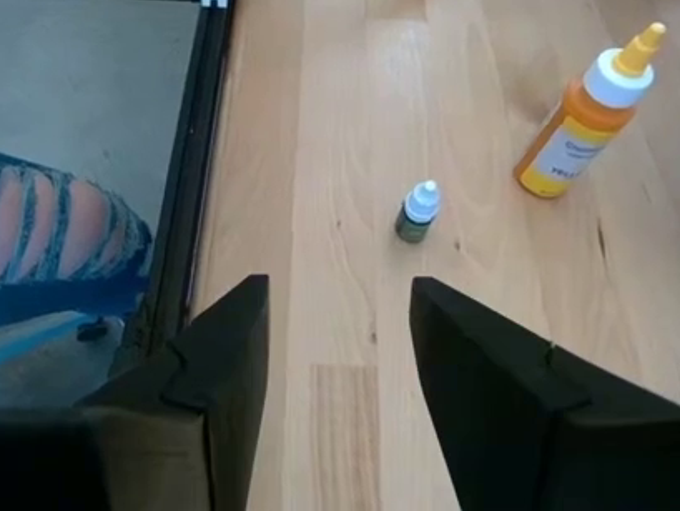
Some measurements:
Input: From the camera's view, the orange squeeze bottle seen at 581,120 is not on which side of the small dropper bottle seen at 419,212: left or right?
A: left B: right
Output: A
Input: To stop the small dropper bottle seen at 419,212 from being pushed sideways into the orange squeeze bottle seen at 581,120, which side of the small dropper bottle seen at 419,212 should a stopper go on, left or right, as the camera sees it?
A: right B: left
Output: A
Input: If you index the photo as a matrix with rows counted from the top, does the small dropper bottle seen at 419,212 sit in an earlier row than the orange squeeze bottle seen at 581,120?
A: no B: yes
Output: A
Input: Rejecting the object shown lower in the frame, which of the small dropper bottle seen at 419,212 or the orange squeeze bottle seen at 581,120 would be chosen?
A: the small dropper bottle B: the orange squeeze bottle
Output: B
